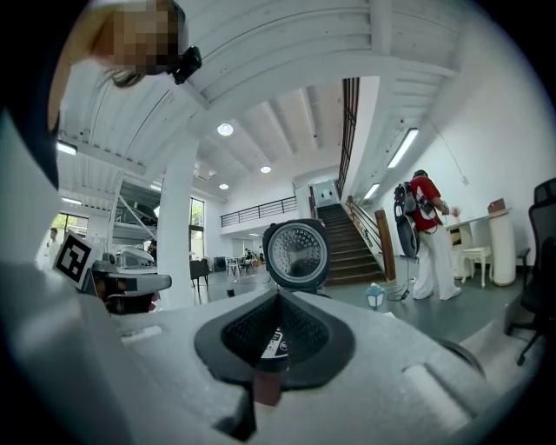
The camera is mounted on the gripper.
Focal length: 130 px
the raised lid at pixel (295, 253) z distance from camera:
50.1 centimeters
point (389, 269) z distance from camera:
183.2 centimeters
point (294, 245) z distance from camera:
50.3 centimeters
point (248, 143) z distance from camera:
579.3 centimeters
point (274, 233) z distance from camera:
52.5 centimeters
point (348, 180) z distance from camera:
372.4 centimeters
